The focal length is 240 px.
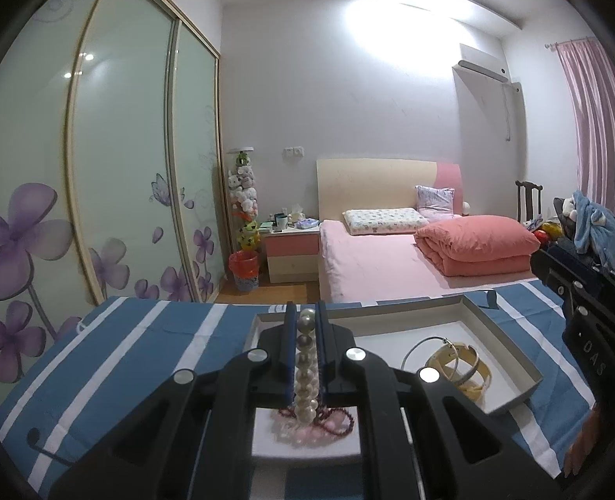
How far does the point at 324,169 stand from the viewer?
80.48 inches

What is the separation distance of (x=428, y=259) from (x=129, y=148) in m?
1.735

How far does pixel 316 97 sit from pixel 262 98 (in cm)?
50.4

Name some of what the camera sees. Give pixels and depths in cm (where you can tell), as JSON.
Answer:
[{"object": "shallow white tray", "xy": [410, 336], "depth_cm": 29.7}, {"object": "pearl bracelet", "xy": [305, 370]}, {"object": "sliding wardrobe", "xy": [111, 171], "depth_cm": 75.4}, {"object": "pink bed", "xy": [385, 265], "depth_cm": 126.5}, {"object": "nightstand", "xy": [293, 253], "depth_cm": 196.6}, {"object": "folded coral quilt", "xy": [478, 245], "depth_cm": 98.1}]

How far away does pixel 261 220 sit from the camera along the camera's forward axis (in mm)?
2242

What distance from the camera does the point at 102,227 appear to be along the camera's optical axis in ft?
2.374

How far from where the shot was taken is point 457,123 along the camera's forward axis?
1881mm

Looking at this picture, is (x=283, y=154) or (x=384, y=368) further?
(x=283, y=154)

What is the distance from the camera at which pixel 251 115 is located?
76.30 inches

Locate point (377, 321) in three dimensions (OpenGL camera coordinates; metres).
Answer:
(0.100, -0.102, -0.322)

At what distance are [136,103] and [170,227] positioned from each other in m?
0.782

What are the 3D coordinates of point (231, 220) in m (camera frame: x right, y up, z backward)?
(-0.718, 0.279, -2.178)

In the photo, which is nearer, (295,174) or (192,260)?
(192,260)

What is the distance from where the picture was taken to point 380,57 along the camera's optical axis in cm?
171.2

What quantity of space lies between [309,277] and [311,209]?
63.5cm

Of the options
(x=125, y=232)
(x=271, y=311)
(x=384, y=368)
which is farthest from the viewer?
(x=125, y=232)

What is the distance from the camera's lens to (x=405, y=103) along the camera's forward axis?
1861 millimetres

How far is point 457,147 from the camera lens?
6.444 feet
